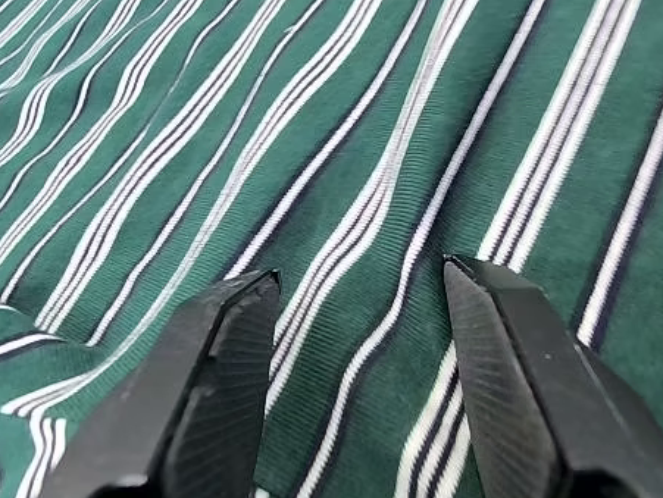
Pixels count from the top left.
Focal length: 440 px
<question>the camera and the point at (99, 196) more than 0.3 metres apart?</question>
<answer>no</answer>
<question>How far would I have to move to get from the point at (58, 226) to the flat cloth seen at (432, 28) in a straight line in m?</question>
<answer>0.143</answer>
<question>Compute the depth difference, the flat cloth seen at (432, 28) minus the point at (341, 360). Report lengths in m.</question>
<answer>0.042</answer>
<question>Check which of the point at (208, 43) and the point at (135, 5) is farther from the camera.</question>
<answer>point at (135, 5)</answer>
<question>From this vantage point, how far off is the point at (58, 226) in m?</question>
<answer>0.157</answer>
